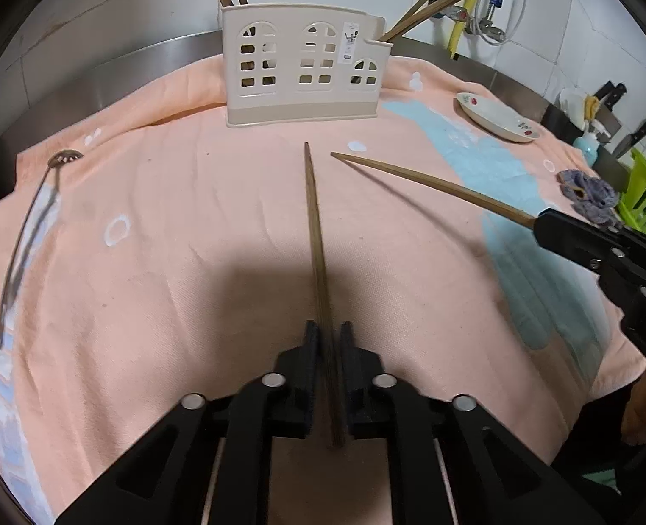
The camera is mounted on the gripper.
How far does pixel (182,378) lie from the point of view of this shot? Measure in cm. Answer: 10.2
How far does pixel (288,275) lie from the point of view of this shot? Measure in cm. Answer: 14.3
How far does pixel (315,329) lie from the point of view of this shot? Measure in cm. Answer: 11.1
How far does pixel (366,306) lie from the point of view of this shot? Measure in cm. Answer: 13.6
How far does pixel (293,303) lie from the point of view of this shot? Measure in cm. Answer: 13.4
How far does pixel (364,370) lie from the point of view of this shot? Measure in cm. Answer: 8.5
